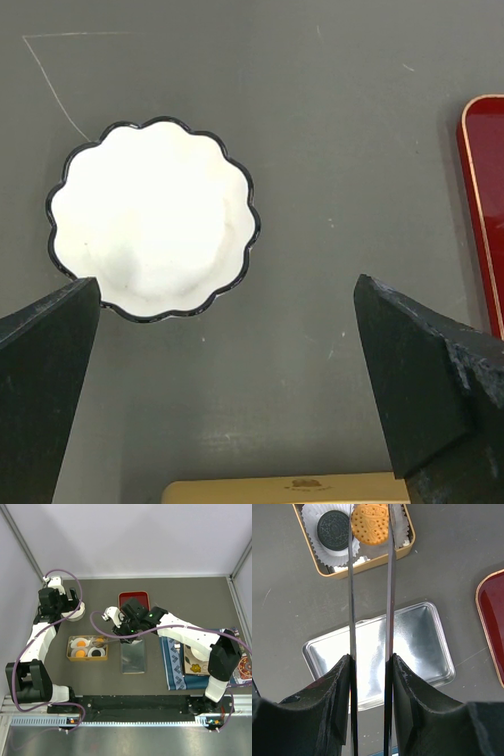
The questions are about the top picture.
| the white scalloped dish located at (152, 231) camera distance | 32.3 cm |
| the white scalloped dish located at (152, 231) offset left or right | 5.2 cm to the left |
